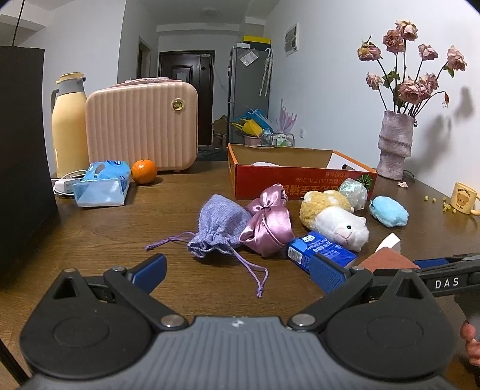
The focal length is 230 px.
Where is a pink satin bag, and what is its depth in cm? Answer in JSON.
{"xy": [270, 222], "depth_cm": 26.6}
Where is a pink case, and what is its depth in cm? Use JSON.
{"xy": [140, 128], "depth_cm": 49.4}
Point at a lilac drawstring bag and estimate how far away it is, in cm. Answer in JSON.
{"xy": [220, 229], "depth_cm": 26.7}
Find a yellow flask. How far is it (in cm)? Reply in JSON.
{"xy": [69, 126], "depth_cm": 45.5}
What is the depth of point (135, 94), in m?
0.455
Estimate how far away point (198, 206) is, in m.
0.397
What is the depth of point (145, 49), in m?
3.054
